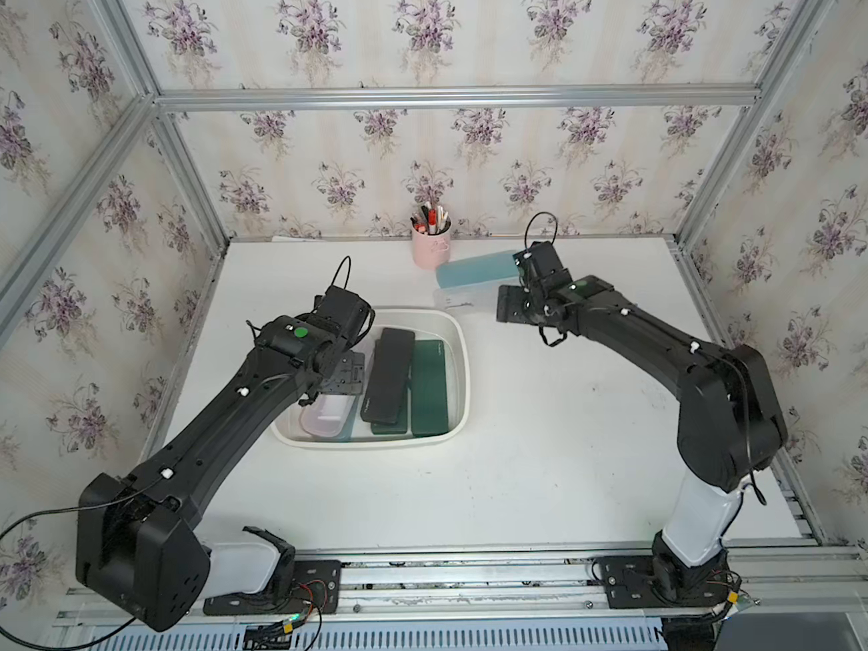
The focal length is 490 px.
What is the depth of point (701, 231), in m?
1.23
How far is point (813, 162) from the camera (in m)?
0.87
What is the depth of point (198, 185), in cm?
111.0
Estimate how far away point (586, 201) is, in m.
1.20
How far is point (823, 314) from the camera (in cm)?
86.4
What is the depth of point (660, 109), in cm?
102.3
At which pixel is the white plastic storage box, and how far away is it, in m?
(417, 369), 0.974 m
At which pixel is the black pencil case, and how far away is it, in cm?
(387, 378), 92.8 cm
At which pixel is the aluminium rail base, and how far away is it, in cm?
(397, 604), 73.4 cm
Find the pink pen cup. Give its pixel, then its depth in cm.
(429, 251), 111.6 cm
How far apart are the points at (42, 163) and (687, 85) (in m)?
1.14
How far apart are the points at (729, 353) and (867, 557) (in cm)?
57.8
